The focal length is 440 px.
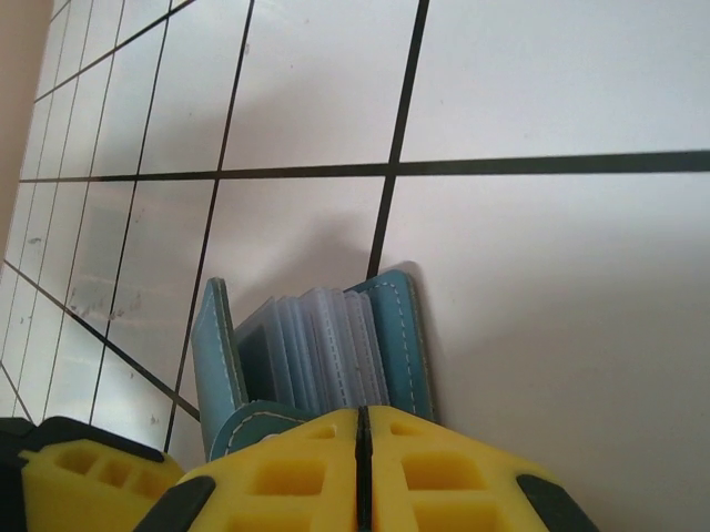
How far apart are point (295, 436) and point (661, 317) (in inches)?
2.67

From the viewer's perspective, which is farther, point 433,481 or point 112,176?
point 112,176

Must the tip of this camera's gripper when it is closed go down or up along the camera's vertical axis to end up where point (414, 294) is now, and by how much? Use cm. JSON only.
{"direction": "up", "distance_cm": 2.8}

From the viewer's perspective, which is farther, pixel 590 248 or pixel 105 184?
pixel 105 184

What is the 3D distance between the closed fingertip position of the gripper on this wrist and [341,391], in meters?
0.01

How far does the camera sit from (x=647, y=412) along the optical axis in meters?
0.08

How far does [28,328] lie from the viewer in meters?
0.41

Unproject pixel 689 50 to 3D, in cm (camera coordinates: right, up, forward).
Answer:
(6.1, 4.0, 7.9)

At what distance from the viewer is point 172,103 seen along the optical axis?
240mm

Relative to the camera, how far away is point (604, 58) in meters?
0.09

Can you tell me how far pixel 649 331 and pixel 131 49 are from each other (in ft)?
1.15

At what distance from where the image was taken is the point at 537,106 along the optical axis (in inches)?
3.82

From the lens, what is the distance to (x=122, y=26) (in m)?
0.33

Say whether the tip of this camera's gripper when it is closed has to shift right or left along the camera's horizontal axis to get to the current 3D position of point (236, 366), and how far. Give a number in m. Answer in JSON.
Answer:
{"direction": "left", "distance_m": 0.029}

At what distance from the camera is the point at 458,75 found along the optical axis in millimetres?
113

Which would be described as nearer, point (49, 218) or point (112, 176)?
point (112, 176)

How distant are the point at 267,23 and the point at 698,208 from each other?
17.0 cm

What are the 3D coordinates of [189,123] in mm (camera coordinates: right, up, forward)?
(-84, 75, 221)

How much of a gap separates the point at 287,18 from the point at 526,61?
11.0 centimetres

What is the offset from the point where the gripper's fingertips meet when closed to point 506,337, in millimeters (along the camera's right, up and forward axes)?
(31, 20, 2)

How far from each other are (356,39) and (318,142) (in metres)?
0.04

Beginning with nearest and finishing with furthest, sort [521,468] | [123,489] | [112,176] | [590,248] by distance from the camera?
1. [521,468]
2. [590,248]
3. [123,489]
4. [112,176]

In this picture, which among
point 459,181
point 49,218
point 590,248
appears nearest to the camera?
point 590,248

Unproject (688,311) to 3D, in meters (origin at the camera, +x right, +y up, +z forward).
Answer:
(0.057, -0.007, 0.074)

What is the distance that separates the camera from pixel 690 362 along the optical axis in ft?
0.24

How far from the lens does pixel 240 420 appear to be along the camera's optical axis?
0.299 ft

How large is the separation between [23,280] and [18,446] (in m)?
0.41
